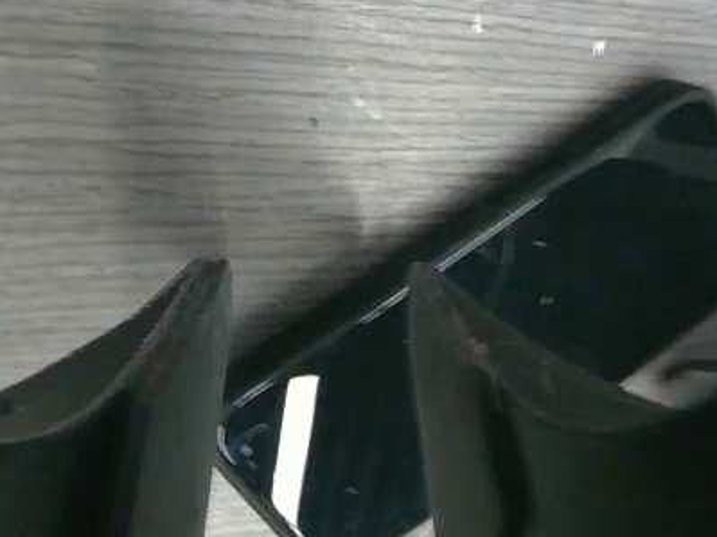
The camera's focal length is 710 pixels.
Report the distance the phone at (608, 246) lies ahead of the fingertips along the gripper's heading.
0.9 inches
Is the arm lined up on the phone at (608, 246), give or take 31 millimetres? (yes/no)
no
